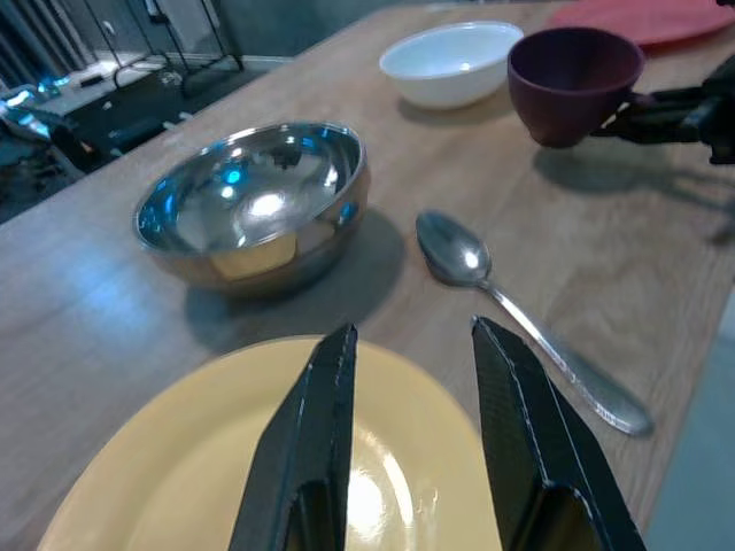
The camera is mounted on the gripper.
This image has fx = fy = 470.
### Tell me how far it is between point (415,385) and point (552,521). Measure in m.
0.170 m

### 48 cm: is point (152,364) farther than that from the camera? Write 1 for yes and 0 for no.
0

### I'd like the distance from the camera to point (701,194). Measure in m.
0.315 m

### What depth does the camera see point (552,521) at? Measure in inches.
2.7 in

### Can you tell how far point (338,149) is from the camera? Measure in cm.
34.9 cm

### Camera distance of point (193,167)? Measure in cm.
35.3 cm

